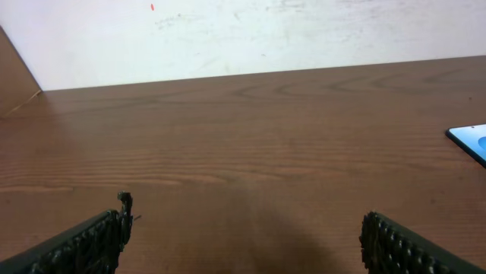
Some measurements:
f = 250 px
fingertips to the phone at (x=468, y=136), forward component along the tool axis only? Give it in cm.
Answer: 23.1 cm or so.
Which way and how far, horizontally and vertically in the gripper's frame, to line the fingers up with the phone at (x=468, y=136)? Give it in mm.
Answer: It's 307 mm to the right and 74 mm down.
